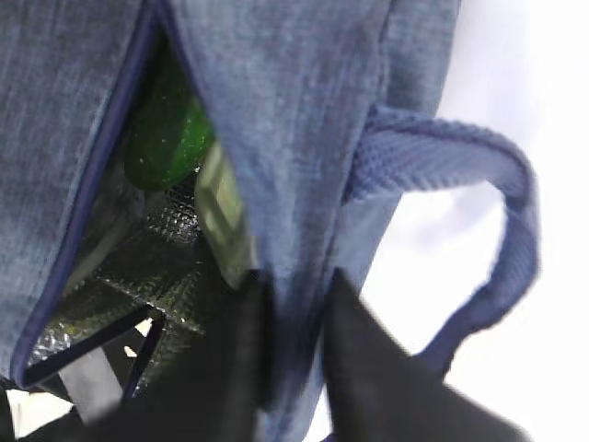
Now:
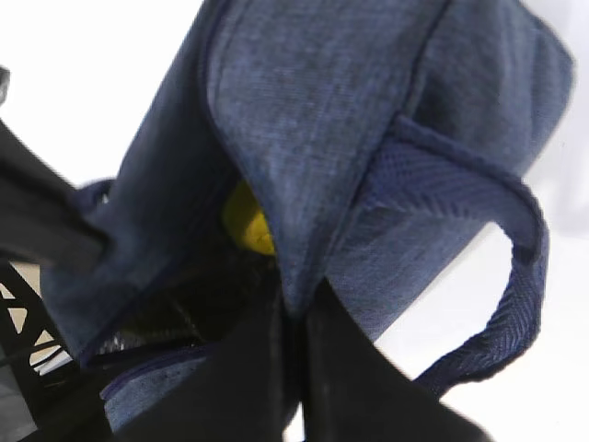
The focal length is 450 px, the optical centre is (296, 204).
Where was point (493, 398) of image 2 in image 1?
out of view
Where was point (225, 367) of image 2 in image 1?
on the gripper
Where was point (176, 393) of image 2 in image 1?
on the gripper
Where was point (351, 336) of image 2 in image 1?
on the gripper
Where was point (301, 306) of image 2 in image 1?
on the gripper
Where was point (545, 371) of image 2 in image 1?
out of view
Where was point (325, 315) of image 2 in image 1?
on the gripper
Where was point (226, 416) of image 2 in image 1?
on the gripper
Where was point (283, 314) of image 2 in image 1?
on the gripper
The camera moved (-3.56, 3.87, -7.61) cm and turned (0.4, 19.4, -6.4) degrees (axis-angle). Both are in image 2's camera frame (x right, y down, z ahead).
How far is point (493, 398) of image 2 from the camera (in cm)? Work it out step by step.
Same point in image 1: out of view, so can't triangulate
Depth ≈ 28.4 cm
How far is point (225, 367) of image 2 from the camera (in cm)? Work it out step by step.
Same point in image 1: it moves with the camera, so can't triangulate
Depth ≈ 7.4 cm
